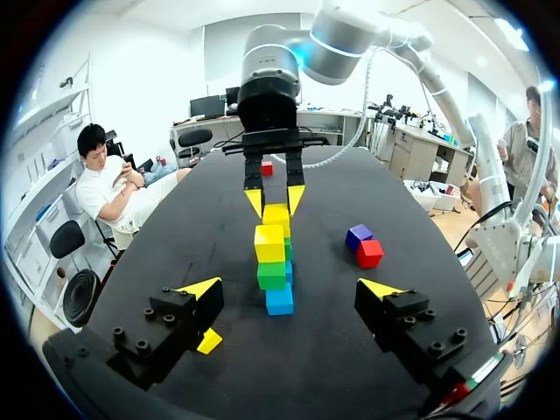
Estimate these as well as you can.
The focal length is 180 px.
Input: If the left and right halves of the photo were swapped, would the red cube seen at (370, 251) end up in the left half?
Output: Yes.
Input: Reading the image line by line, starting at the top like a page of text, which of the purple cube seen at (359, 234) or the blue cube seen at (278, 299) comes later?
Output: The blue cube.
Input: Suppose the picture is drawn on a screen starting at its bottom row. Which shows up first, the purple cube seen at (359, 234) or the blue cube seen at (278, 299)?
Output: The blue cube.
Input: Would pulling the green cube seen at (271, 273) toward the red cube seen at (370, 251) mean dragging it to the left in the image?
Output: No.
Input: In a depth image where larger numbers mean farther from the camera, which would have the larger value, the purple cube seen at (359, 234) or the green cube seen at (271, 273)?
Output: The purple cube.
